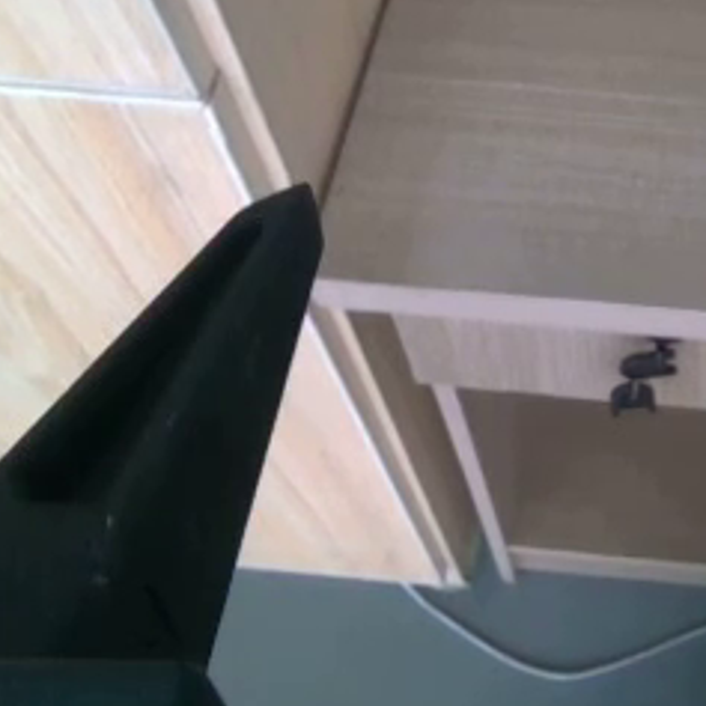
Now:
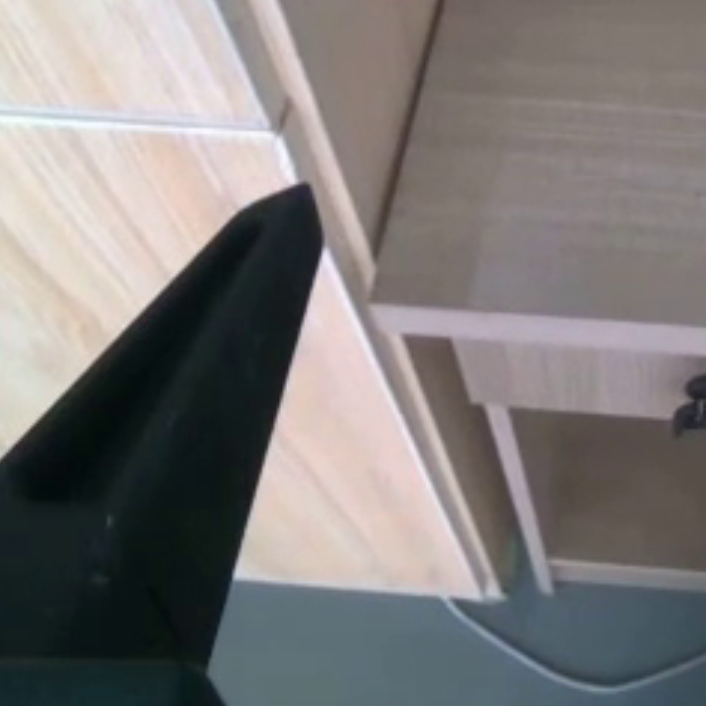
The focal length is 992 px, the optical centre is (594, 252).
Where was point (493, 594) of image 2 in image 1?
[453, 581]
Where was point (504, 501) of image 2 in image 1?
[464, 487]
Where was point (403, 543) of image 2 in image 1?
[360, 527]
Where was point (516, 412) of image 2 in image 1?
[464, 393]
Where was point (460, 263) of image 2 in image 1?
[397, 239]
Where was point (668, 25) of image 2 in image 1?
[615, 9]
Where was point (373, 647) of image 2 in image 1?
[334, 633]
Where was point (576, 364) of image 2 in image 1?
[515, 342]
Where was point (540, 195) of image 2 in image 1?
[480, 173]
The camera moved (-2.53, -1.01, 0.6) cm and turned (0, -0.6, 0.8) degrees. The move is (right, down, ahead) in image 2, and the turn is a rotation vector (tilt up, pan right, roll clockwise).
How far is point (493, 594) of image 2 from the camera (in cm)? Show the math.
In image 1: (453, 581)
Lens distortion: small
Corrected for the turn = (453, 581) rotated by (0, 0.6, -0.8) degrees = (468, 582)
Shift in x = 468 - 493 = -25 px
Pixels from centre = 468 - 594 = -126 px
Depth = (focal length * move right - pixels from centre * move ahead) / shift = (992 * (-2.53) - (-126) * 0.6) / (-25) = (-2509.76 - (-75.6)) / (-25) = -2434.16 / (-25) = 97.4 cm
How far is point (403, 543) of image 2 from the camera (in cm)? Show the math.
In image 1: (360, 527)
Lens distortion: small
Corrected for the turn = (360, 527) rotated by (0, 0.6, -0.8) degrees = (375, 530)
Shift in x = 375 - 403 = -28 px
Pixels from centre = 375 - 594 = -219 px
Depth = (focal length * move right - pixels from centre * move ahead) / shift = (992 * (-2.53) - (-219) * 0.6) / (-28) = (-2509.76 - (-131.4)) / (-28) = -2378.36 / (-28) = 84.9 cm
